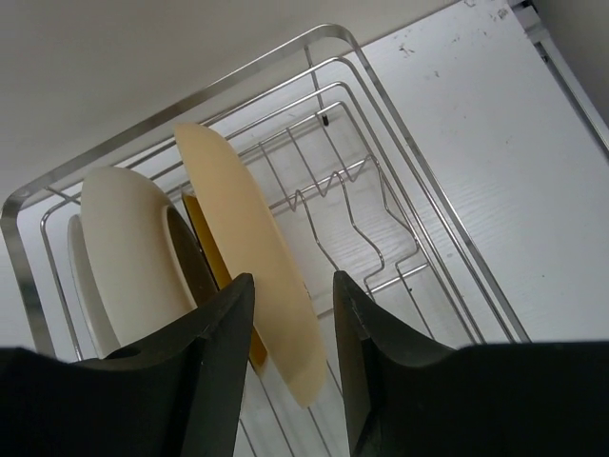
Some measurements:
I'm wondering how far the rack @ (x=322, y=138) is from the pale yellow plate @ (x=252, y=247). 23.2cm.
distance camera the pale yellow plate @ (x=252, y=247) 16.8cm.
What's the minimum gripper opening that fits around the pale yellow plate @ (x=252, y=247)? 3.0cm.
distance from camera to the rack? 37.4cm.
Check the length of the pale yellow plate @ (x=252, y=247). 15.0cm.
